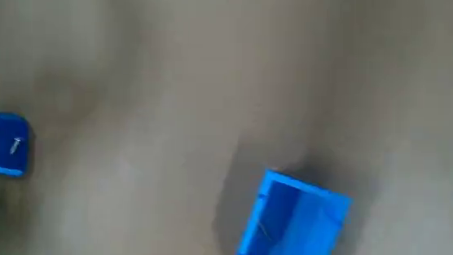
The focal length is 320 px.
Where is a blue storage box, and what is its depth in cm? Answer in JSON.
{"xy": [296, 218], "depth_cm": 48.5}
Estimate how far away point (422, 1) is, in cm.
41.6
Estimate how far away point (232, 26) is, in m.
0.47
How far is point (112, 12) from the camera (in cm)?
50.0
